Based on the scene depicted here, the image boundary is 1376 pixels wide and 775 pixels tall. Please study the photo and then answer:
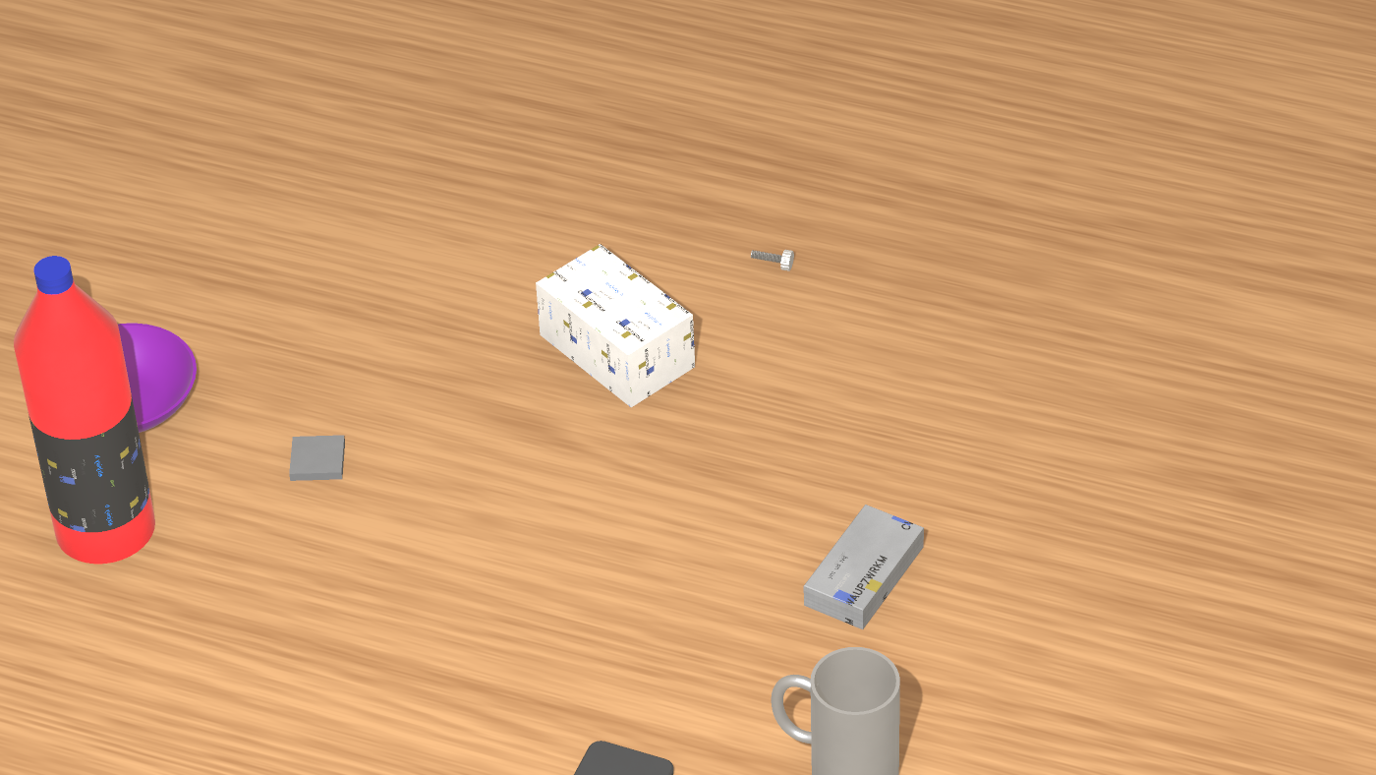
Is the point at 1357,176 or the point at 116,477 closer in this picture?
the point at 116,477

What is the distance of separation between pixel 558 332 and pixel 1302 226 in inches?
27.98

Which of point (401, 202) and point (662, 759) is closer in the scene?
point (662, 759)

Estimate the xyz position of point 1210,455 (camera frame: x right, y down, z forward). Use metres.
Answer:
(0.462, 0.060, 3.343)

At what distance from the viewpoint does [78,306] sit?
122.91 inches

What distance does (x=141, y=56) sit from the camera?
3784 mm

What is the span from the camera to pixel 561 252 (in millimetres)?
3559

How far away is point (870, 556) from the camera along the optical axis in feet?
10.613

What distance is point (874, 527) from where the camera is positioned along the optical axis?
10.690 ft

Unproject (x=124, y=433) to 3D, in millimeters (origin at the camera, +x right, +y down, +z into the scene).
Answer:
(-479, 39, 3210)

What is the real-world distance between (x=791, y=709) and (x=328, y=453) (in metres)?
0.506

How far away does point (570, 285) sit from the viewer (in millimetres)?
3427

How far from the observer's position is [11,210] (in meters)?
3.625

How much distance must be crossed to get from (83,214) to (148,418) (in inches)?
11.66

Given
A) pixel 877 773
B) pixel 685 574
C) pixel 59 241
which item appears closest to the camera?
pixel 877 773

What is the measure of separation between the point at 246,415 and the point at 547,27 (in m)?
0.600

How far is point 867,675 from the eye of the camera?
10.050 ft

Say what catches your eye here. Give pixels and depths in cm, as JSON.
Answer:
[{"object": "box", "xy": [863, 566], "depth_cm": 322.6}, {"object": "mug", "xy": [848, 713], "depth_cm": 299.7}]
